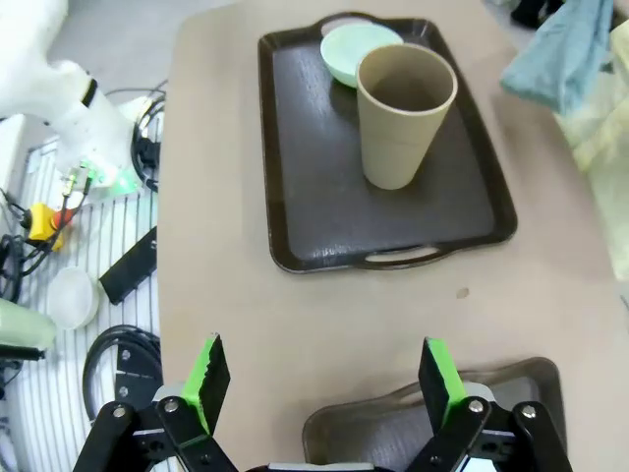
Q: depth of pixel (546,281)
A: It's about 364 millimeters away.
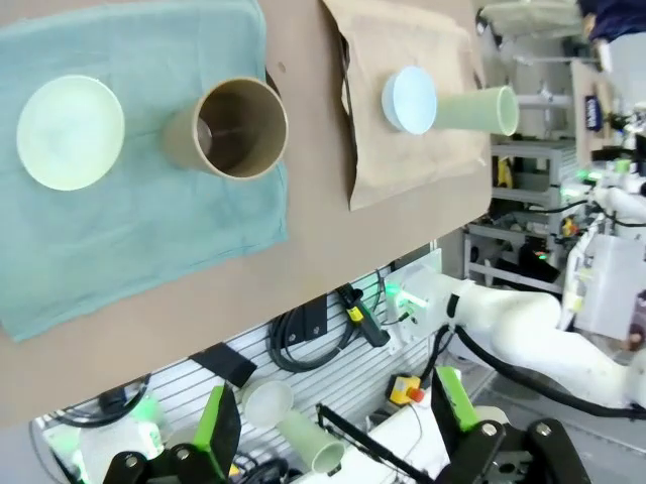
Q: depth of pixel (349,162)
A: It's about 622 millimeters away.
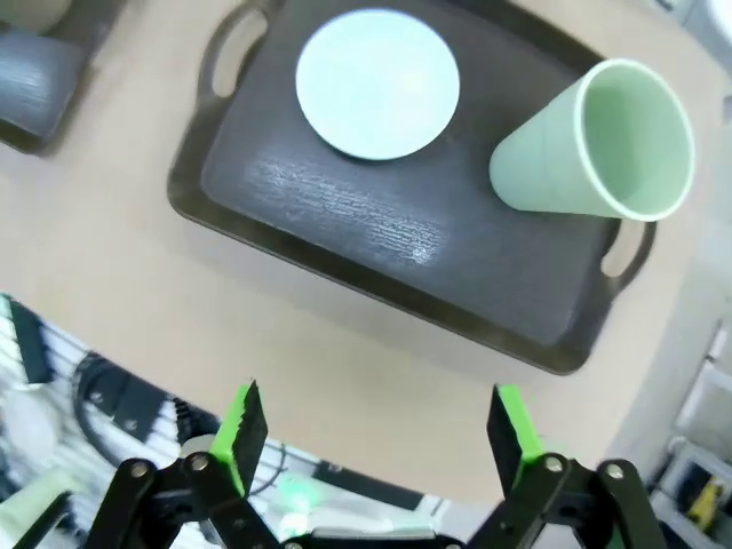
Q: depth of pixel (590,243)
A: It's about 346 millimeters away.
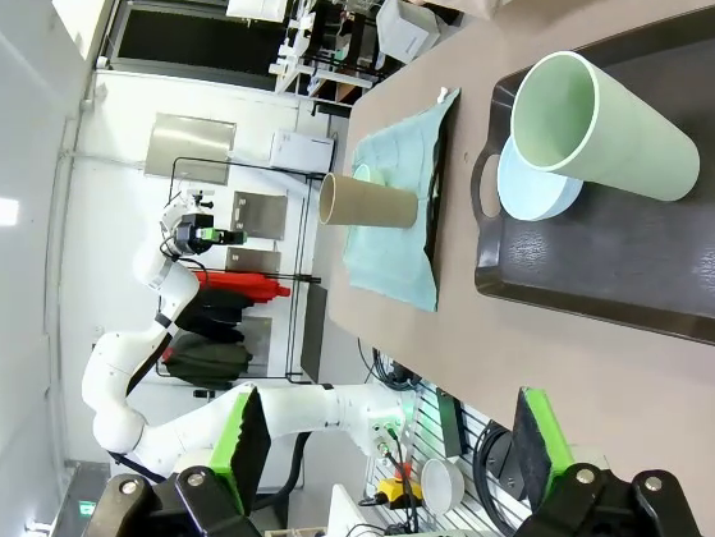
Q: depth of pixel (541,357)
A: It's about 492 millimeters away.
